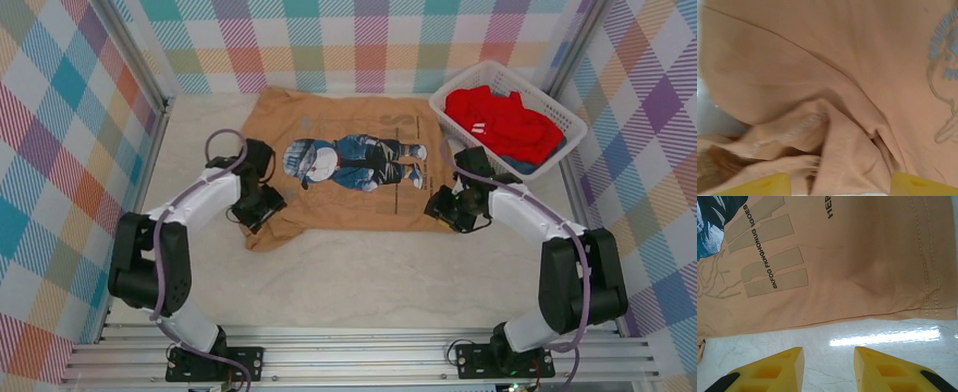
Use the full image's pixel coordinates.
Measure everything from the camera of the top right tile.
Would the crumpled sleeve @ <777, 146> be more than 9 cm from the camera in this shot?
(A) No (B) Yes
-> B
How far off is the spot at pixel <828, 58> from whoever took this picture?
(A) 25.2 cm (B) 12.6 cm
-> B
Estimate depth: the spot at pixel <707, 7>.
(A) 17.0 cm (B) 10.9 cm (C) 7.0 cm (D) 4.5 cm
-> B
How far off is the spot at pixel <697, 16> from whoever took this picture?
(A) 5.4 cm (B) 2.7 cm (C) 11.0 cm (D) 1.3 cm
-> C
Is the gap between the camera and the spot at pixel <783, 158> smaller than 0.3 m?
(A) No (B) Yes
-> B
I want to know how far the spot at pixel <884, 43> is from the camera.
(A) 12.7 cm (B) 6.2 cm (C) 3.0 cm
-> A
